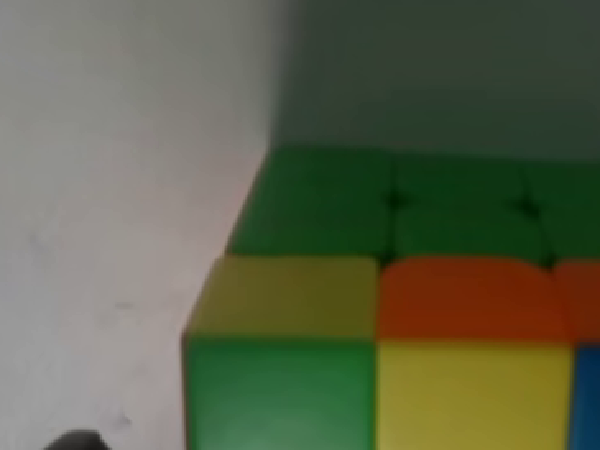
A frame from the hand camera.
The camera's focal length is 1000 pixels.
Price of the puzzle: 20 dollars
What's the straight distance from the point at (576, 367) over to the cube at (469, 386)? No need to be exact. 1 cm.
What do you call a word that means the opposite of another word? An antonym
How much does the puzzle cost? 20 dollars
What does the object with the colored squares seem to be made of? Plastic
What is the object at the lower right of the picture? A puzzle cube
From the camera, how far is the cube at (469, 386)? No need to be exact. 10 cm.
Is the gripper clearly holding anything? Not that can be seen
